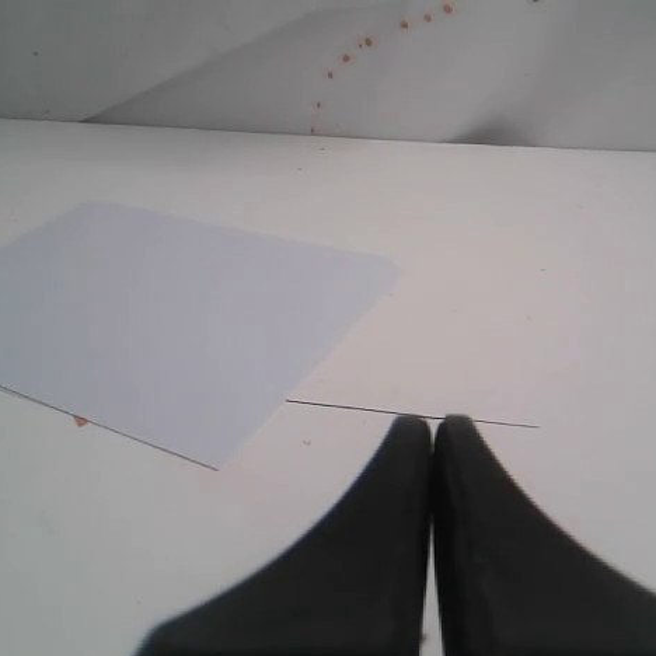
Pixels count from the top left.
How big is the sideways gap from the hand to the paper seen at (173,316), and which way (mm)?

left: 161

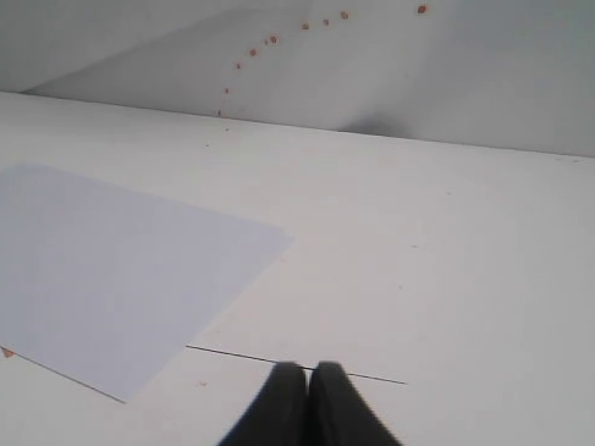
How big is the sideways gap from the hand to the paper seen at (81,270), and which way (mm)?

left: 160

